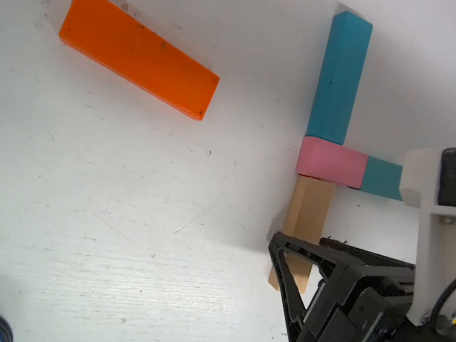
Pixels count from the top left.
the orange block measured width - 3.0 centimetres.
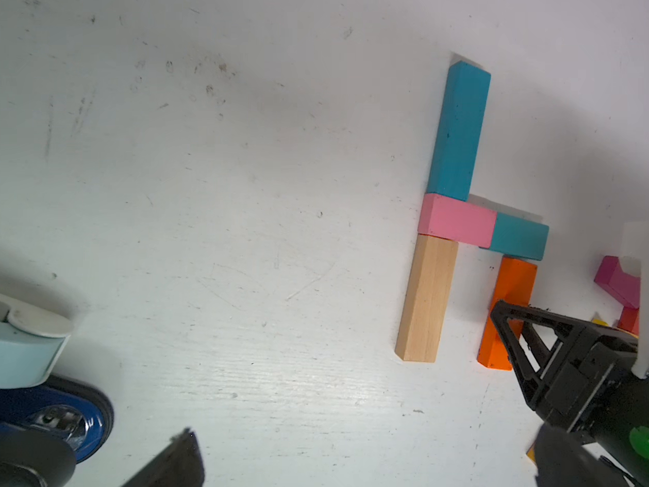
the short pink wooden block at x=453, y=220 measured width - 2.8 centimetres.
